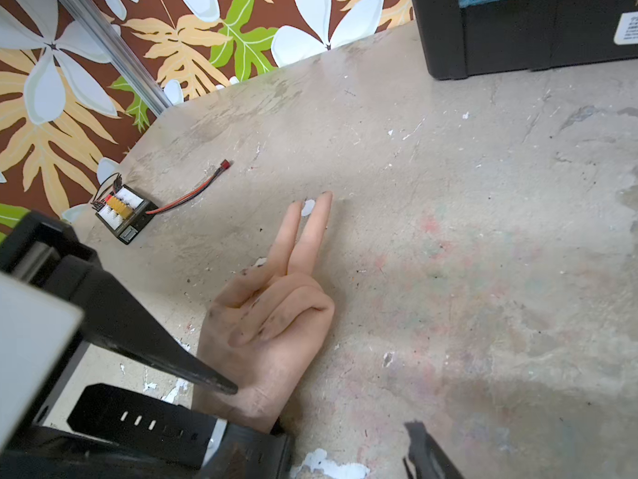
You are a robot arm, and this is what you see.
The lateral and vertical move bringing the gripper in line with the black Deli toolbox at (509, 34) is 6.1 inches right and 5.6 inches up.
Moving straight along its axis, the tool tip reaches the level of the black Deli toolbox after 10.3 inches.
